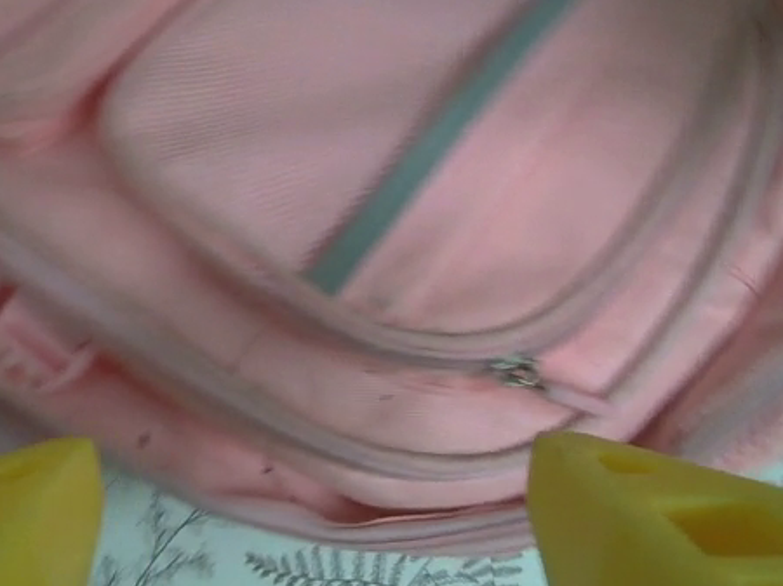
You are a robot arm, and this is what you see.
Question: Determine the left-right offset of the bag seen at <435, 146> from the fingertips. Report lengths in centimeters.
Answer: Right: 3.4 centimeters

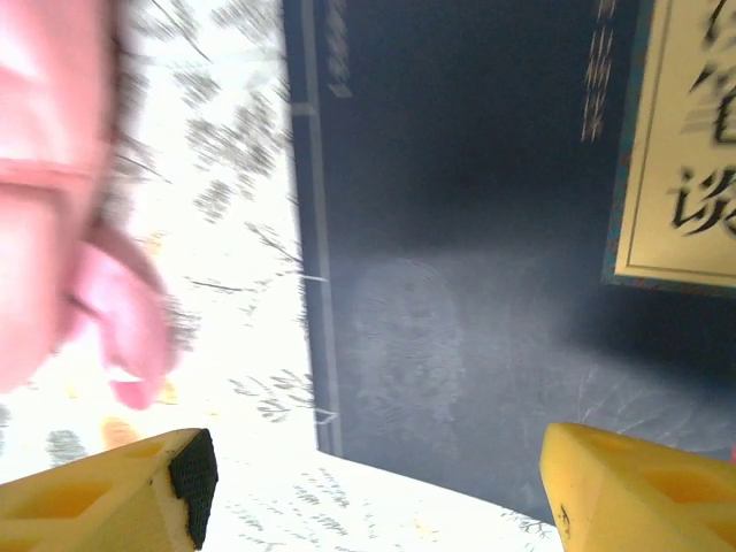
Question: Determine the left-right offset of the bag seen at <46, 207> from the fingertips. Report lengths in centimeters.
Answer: Left: 10.4 centimeters

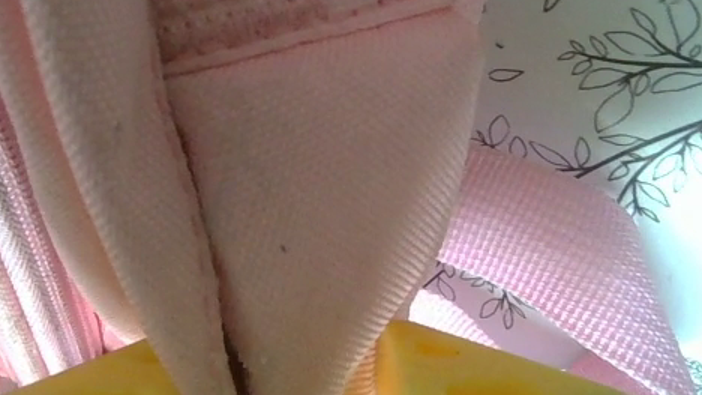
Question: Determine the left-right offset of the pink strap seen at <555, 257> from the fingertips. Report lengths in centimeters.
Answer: Right: 4.6 centimeters

